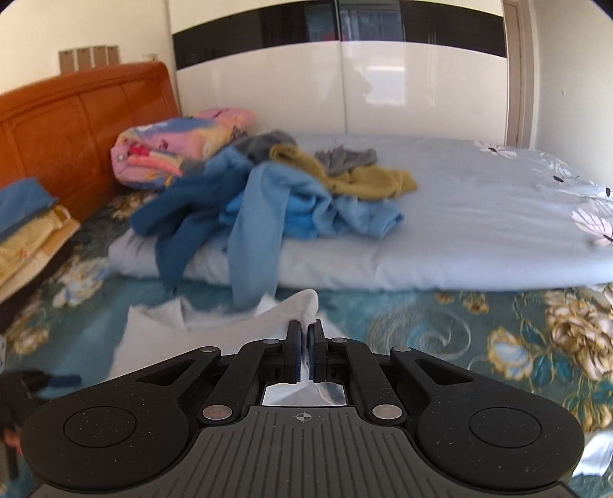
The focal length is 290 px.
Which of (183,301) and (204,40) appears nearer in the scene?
(183,301)

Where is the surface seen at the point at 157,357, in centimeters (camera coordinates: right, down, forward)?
(-18.7, 12.1, 31.8)

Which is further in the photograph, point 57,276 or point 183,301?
point 57,276

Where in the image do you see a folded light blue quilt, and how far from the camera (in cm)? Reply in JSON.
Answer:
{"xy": [460, 230], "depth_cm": 44.8}

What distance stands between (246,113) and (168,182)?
65.5 cm

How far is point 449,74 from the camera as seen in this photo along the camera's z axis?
122.0 cm

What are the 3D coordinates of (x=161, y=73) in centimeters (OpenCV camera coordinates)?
(-78.0, -104.2, 118.0)

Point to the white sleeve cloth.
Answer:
[303, 303]

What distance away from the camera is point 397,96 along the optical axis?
4.495 feet

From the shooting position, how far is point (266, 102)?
4.913 ft

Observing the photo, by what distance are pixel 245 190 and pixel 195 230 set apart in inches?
4.20

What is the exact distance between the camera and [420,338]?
343mm

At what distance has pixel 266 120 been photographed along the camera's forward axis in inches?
61.30

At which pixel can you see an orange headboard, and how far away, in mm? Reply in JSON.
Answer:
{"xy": [77, 126], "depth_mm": 737}

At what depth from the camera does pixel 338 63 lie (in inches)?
51.62

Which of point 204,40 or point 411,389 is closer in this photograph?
point 411,389

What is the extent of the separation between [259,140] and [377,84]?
1240 millimetres

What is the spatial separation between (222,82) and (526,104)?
311.9cm

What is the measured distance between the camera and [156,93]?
1.161 meters

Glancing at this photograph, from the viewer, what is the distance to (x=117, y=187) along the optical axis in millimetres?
995
